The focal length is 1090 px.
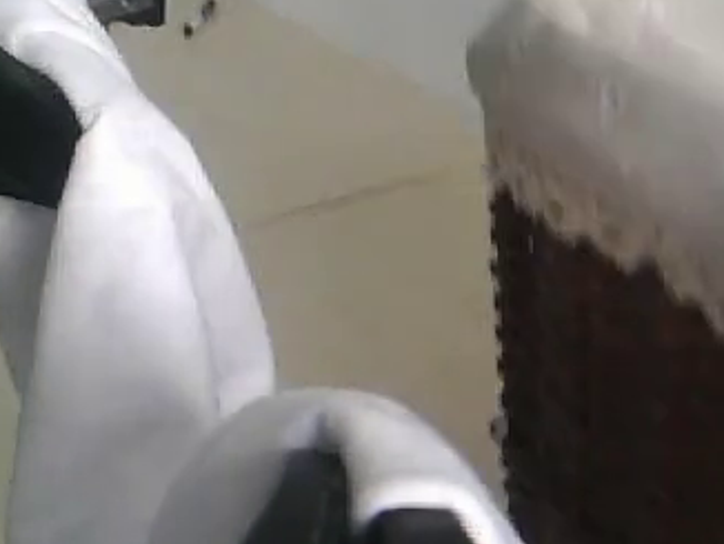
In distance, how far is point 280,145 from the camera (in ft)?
3.524

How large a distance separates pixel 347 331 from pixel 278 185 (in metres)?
0.243

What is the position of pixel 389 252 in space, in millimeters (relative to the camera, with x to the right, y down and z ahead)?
(23, -17, 907)

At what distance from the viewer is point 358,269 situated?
88.6cm

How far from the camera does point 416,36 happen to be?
3.573 ft

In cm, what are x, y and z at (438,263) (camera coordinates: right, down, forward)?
(6.2, -0.7, 88.7)

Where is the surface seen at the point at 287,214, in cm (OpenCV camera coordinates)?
(-6.6, -5.1, 96.6)

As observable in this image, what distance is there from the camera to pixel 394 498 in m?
0.104

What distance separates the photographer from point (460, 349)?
785mm

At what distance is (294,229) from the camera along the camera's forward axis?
949 millimetres

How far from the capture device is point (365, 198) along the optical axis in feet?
3.238

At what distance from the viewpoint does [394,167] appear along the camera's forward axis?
1022 mm

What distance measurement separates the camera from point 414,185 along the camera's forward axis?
39.55 inches
